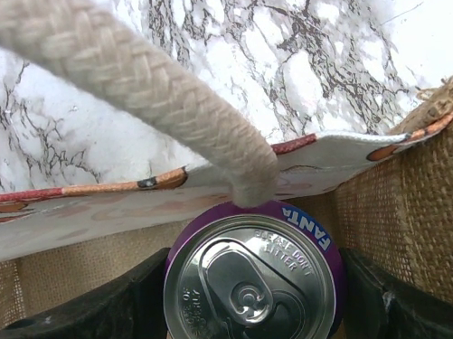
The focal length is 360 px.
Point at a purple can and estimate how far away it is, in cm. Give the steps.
Location: (255, 289)
Endpoints: (164, 293), (344, 293)
Size in the image = 344 - 164 = 180 px
Actual size ≈ 5.8 cm
Distance from the camera = focal length * actual size / size in the image = 360 * 5.8 / 180 = 11.6 cm
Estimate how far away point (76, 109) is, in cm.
22.5
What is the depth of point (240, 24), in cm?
22.4
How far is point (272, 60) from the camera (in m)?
0.224
